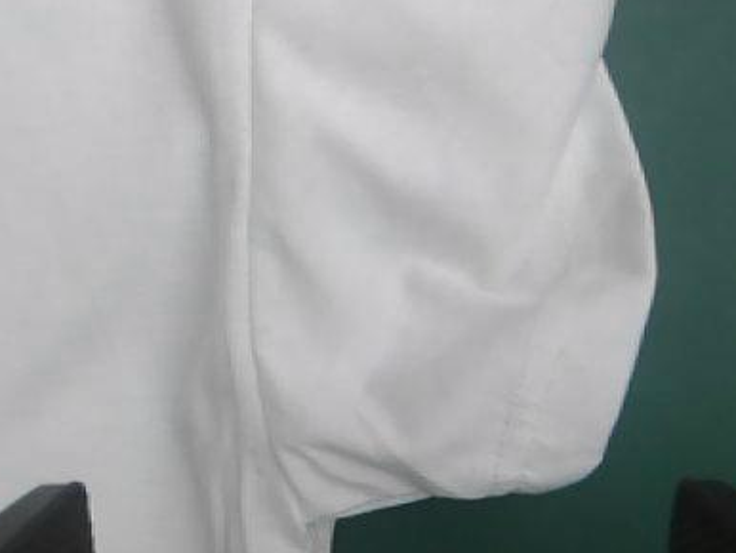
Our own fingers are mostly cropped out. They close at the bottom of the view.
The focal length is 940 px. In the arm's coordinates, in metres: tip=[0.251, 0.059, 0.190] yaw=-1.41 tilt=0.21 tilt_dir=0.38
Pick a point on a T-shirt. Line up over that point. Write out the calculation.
T-shirt: at (224, 206)
Where the gripper would land: (389, 370)
Offset right in the image ≈ -0.040 m
Offset up in the image ≈ 0.037 m
Image right, in the arm's axes = (cos(yaw), sin(yaw)) = (cos(-1.41), sin(-1.41)) = (0.160, -0.987)
Image up, in the arm's axes = (-sin(yaw), cos(yaw)) = (0.987, 0.160)
Move = offset right · image right + offset up · image up = -0.040 · (0.160, -0.987) + 0.037 · (0.987, 0.160) = (0.030, 0.045) m
Goal = tip + move = (0.251, 0.059) + (0.030, 0.045) = (0.281, 0.104) m
Length of the move = √(0.030² + 0.045²) = 0.054 m
Lined up before the move (within 0.02 m)? 0.054 ≥ 0.02, so no
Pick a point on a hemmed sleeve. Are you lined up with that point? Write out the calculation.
Hemmed sleeve: at (449, 239)
Where the gripper would land: (389, 370)
Offset right in the image ≈ 0.013 m
Offset up in the image ≈ 0.030 m
Image right, in the arm's axes = (cos(yaw), sin(yaw)) = (cos(-1.41), sin(-1.41)) = (0.160, -0.987)
Image up, in the arm's axes = (-sin(yaw), cos(yaw)) = (0.987, 0.160)
Move = offset right · image right + offset up · image up = 0.013 · (0.160, -0.987) + 0.030 · (0.987, 0.160) = (0.032, -0.008) m
Goal = tip + move = (0.251, 0.059) + (0.032, -0.008) = (0.283, 0.051) m
Length of the move = √(0.032² + (-0.008)²) = 0.033 m
Lined up (within 0.02 m)? 0.033 ≥ 0.02, so no
